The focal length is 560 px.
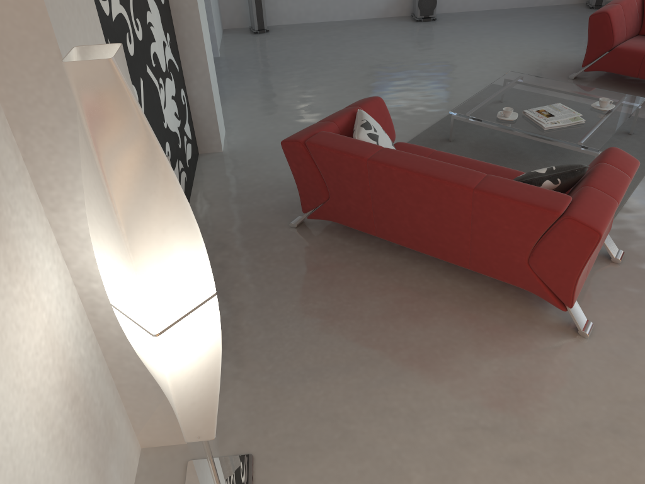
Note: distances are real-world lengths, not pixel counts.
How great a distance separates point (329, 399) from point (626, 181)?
1829 millimetres

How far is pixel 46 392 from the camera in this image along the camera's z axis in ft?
5.34

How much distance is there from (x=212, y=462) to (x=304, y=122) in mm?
3542

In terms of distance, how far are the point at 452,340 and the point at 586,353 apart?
0.65m

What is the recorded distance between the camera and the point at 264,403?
2620 millimetres

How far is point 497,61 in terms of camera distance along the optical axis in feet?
20.2

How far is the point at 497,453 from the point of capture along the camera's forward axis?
7.73 feet

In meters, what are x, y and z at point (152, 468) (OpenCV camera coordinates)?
(-0.72, 0.96, 2.37)

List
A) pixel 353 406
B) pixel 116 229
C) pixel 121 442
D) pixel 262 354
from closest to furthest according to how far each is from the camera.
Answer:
1. pixel 116 229
2. pixel 121 442
3. pixel 353 406
4. pixel 262 354

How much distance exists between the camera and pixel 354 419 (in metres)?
2.53

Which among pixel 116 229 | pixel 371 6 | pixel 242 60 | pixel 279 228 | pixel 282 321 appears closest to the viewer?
pixel 116 229

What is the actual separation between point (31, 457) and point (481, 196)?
6.86ft

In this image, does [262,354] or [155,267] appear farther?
[262,354]

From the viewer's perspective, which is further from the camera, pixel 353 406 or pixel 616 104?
pixel 616 104

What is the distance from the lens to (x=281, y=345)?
2910 mm

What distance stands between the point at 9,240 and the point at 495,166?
9.30 feet

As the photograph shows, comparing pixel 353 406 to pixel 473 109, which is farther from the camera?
pixel 473 109

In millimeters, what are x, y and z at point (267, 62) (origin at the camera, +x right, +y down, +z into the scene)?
(-641, -2092, 6497)

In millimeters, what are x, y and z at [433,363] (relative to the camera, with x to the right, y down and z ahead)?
(547, 603, 2764)

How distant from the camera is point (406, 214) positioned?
306 cm

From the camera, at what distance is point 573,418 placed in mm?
2477

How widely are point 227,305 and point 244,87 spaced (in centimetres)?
335

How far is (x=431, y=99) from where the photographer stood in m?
5.40
